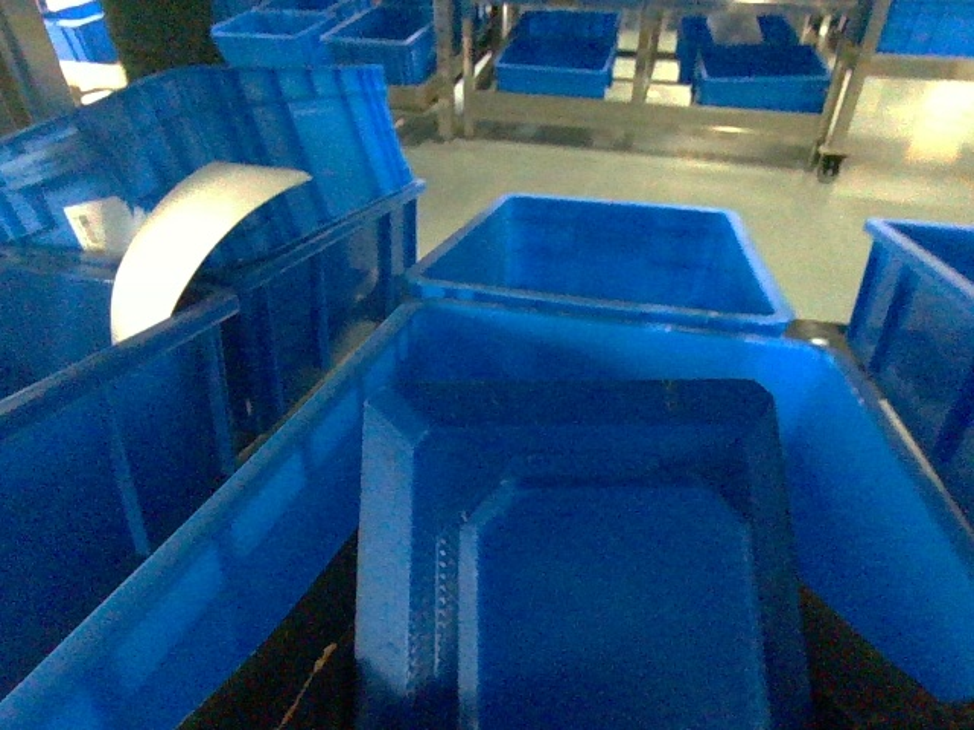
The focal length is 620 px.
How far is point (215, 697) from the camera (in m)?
0.060
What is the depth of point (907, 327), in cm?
66.9
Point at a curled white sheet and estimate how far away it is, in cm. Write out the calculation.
Position in the image: (184, 245)
Endpoints: (110, 313), (259, 166)
Size in pixels = sqrt((259 - 110)**2 + (313 - 166)**2) = 209 px
Real size ~ 16.5 cm
Distance = focal length * real size / size in pixels = 620 * 16.5 / 209 = 48.9 cm
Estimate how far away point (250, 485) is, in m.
0.274
